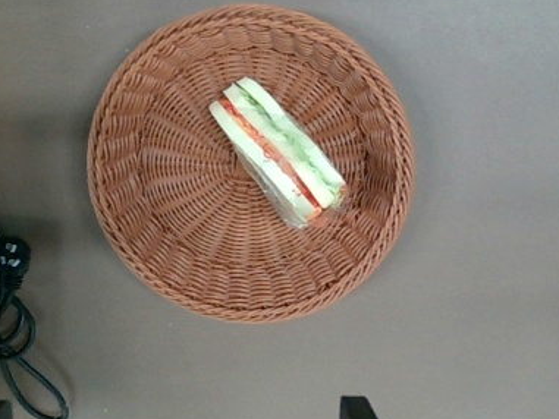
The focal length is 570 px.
How far does the sandwich lie from the point of view of this shot (m)? Reply in plain English.
Close to 0.460 m.
Determine the physical width of the basket. [m] Reply in plain English.
Probably around 0.292 m.
how far away is the sandwich at (279, 153) from the basket at (151, 224)
[m] Reply in plain English.
Estimated: 0.172 m.
